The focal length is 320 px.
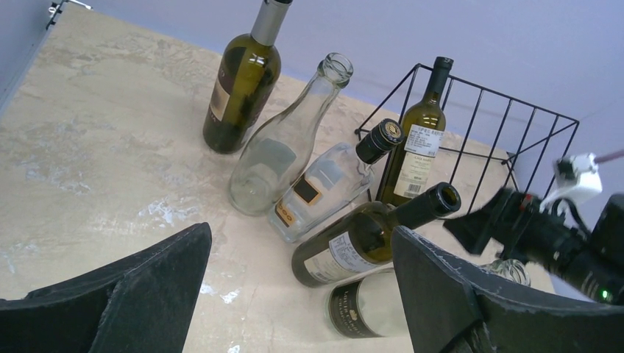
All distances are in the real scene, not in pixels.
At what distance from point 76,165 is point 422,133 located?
517 millimetres

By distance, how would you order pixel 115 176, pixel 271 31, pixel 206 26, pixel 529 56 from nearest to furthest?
pixel 271 31
pixel 115 176
pixel 206 26
pixel 529 56

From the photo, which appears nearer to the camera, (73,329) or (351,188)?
(73,329)

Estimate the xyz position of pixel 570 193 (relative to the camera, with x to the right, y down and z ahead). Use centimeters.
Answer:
(30.5, 1.8, 37.6)

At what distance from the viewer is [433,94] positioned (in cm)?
53.8

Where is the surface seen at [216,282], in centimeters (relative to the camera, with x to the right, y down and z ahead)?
(-13.8, 14.6, 44.1)

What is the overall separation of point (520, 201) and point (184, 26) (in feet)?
2.039

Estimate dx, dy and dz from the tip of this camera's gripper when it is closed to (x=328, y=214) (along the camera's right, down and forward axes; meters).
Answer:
(0.024, 0.022, 0.258)

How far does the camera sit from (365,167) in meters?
0.354

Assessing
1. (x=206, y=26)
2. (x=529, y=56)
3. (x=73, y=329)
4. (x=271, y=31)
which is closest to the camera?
(x=73, y=329)

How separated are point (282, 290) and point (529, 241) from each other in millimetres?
341

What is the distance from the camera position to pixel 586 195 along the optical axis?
373 millimetres

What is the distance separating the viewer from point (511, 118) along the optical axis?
0.832 meters

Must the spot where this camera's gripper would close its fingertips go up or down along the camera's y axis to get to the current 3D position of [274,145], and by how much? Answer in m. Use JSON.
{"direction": "up", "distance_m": 0.063}

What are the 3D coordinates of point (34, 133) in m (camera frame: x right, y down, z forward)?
(-0.378, -0.060, 0.421)

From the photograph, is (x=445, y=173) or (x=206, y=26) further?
(x=445, y=173)

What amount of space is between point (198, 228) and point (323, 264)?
12.04 inches

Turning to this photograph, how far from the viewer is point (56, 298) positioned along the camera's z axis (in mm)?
63

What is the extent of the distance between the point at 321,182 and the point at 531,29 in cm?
55.4

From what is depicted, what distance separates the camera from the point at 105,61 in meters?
0.512

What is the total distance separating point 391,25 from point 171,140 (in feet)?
1.475

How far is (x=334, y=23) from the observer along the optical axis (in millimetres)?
593

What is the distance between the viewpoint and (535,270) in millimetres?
768

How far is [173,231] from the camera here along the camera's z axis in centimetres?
44.5

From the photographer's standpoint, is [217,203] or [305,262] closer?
[305,262]

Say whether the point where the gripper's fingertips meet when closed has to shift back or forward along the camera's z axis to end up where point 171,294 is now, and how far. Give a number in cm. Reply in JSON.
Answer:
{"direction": "back", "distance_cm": 4.5}

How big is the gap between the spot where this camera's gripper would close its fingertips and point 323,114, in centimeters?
21.3
